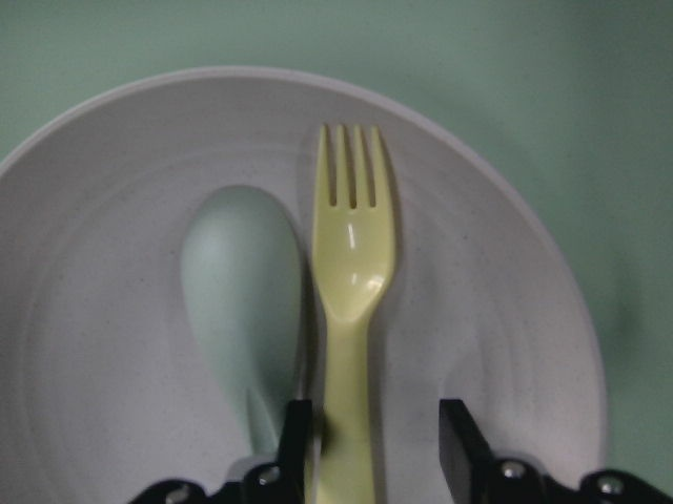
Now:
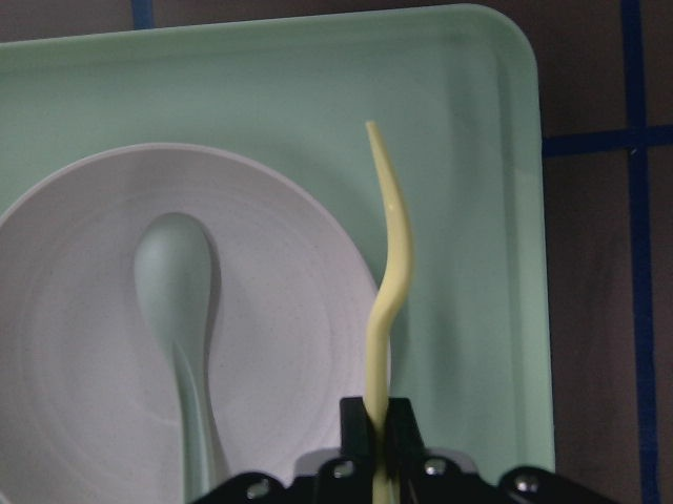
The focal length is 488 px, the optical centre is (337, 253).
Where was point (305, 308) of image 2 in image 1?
[443, 332]
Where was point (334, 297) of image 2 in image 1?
[492, 317]
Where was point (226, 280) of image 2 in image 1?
[320, 290]
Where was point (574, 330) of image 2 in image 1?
out of view
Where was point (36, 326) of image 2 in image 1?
[43, 355]
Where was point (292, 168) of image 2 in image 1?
[423, 112]
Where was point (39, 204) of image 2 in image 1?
[34, 173]
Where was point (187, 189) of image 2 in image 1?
[261, 147]
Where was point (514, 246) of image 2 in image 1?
out of view
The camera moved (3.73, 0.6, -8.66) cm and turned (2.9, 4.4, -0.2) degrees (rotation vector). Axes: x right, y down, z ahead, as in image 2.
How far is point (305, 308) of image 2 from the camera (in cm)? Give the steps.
Match in image 1: (443, 332)
Lens distortion: small
Corrected for the turn = (443, 332) rotated by (-2.9, -4.4, 0.2) degrees = (405, 357)
Shift in x = 405 - 305 = 100 px
Pixels from centre = 405 - 337 = 68 px
Depth = (focal length · move right - pixels from centre · move ahead) / shift = (488 · 3.73 - 68 · (-8.66)) / 100 = (1820.24 - (-588.88)) / 100 = 2409.12 / 100 = 24.1 cm
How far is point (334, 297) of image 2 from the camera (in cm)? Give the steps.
Match in image 1: (492, 317)
Lens distortion: small
Corrected for the turn = (492, 317) rotated by (-2.9, -4.4, 0.2) degrees = (452, 341)
Shift in x = 452 - 334 = 118 px
Pixels from centre = 452 - 337 = 115 px
Depth = (focal length · move right - pixels from centre · move ahead) / shift = (488 · 3.73 - 115 · (-8.66)) / 118 = (1820.24 - (-995.9)) / 118 = 2816.14 / 118 = 23.9 cm
